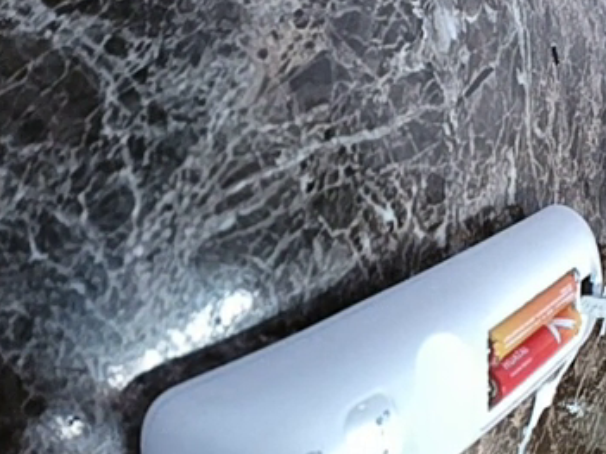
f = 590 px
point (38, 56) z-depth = 0.08 m.
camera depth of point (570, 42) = 0.19 m.
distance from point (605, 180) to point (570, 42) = 0.06 m.
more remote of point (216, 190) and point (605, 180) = Point (605, 180).
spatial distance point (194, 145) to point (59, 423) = 0.05 m.
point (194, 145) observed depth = 0.10 m.
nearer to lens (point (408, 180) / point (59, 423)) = Point (59, 423).
